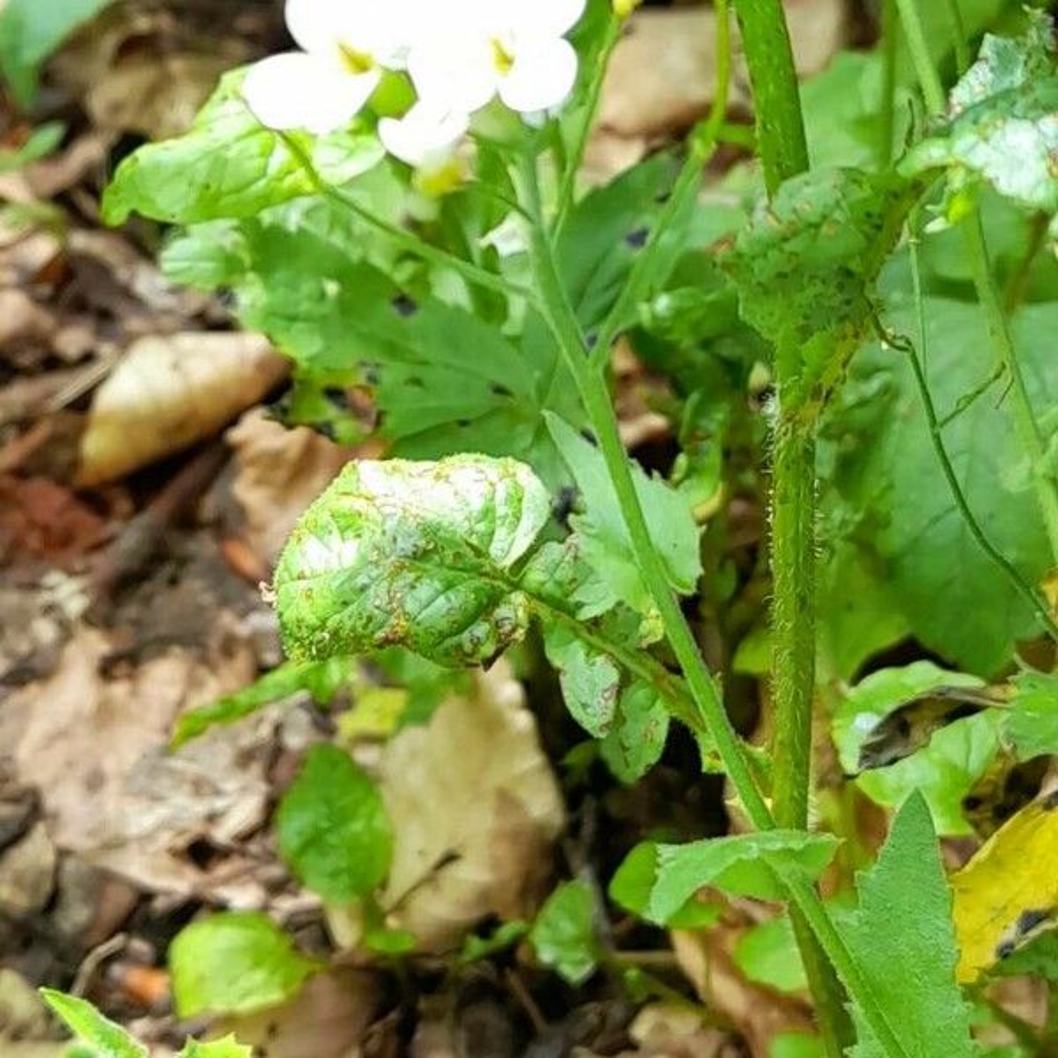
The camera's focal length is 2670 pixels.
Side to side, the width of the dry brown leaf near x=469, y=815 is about 2 centimeters.
